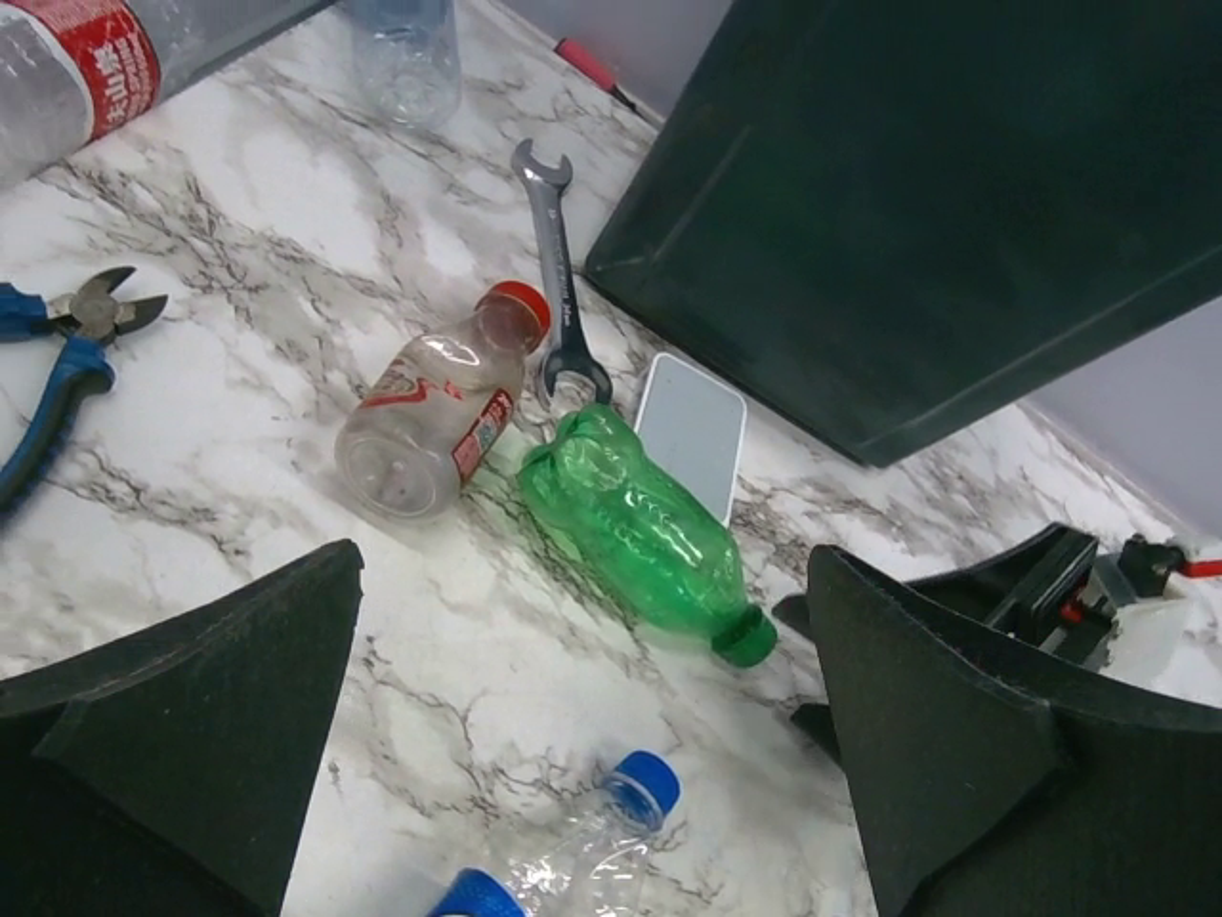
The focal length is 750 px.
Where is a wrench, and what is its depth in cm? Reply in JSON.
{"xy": [545, 182], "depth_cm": 50.9}
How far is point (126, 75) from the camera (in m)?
0.36
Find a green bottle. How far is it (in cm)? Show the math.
Location: (617, 514)
Opposite edges: (609, 590), (699, 505)
Size in pixels = √((699 − 609)² + (590 − 505)²) = 124 px
Actual size ≈ 6.2 cm
Distance from the camera = focal length × actual size / size in pixels = 750 × 6.2 / 124 = 37.5 cm
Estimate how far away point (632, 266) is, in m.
0.46
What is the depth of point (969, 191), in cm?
35.2
